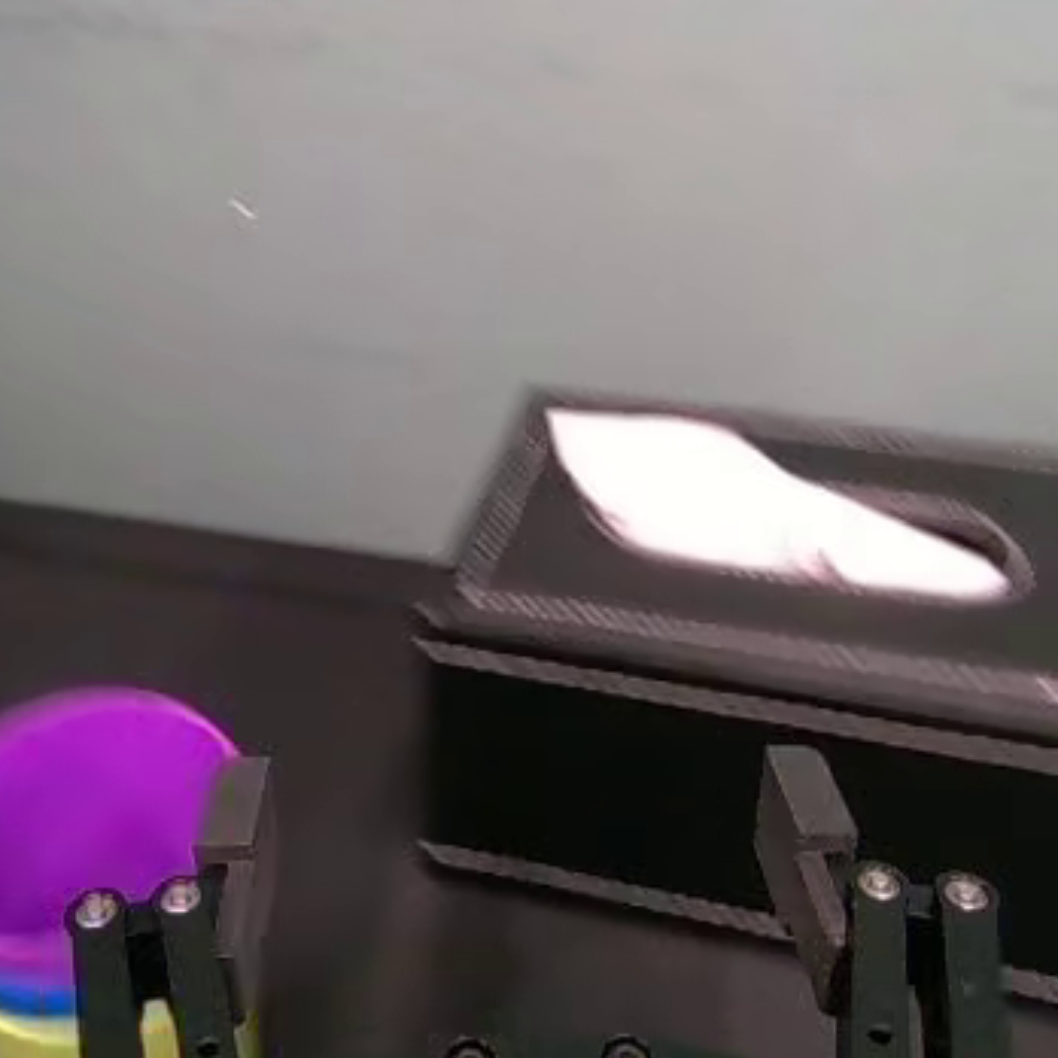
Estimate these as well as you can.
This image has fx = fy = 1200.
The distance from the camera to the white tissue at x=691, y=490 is 32.3 centimeters.
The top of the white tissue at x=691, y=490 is 11.3 centimeters above the table.
